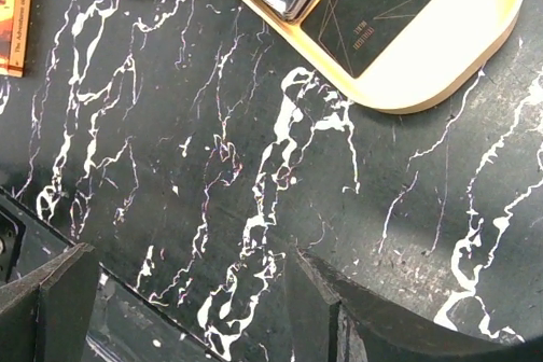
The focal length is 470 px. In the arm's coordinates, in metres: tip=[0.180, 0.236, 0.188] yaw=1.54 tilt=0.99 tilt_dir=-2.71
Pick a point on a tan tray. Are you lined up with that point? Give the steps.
Tan tray: at (457, 32)
Spot straight below the gripper: (351, 221)
Gap right in the picture ≈ 0.061 m
Gap up in the picture ≈ 0.105 m
Picture right, in the arm's axes = (cos(yaw), sin(yaw)) = (cos(1.54), sin(1.54)) = (0.031, 1.000)
Picture up, in the arm's axes = (-sin(yaw), cos(yaw)) = (-1.000, 0.031)
Move = gap right * picture right + gap up * picture up = 0.061 * (0.031, 1.000) + 0.105 * (-1.000, 0.031) = (-0.103, 0.064) m
Target = tip + move = (0.180, 0.236) + (-0.103, 0.064) = (0.077, 0.300) m
Length of the move = sqrt((-0.103)^2 + 0.064^2) = 0.121 m
Lined up (within 0.02 m)? 0.121 >= 0.02, so no
